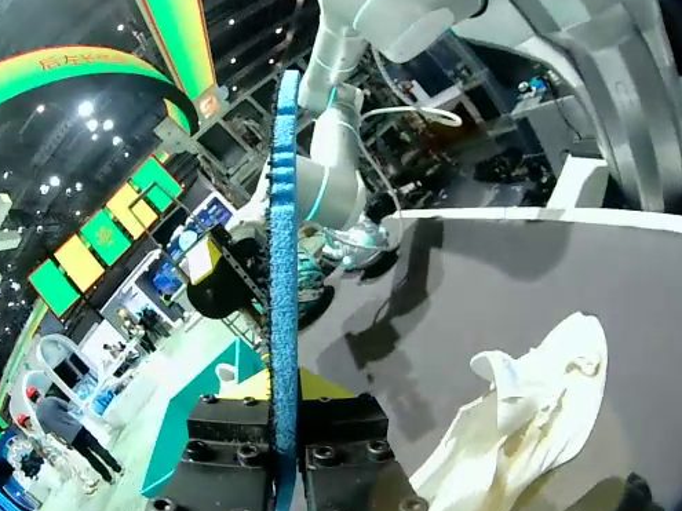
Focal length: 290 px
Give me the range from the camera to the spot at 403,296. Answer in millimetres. 624 millimetres
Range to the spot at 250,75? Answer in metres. 5.528 metres
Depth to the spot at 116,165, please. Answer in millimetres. 5006 millimetres
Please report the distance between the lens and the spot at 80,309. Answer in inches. 187.7 inches
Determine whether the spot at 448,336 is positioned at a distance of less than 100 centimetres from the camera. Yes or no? yes
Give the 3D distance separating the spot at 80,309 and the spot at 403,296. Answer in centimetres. 757.3 centimetres
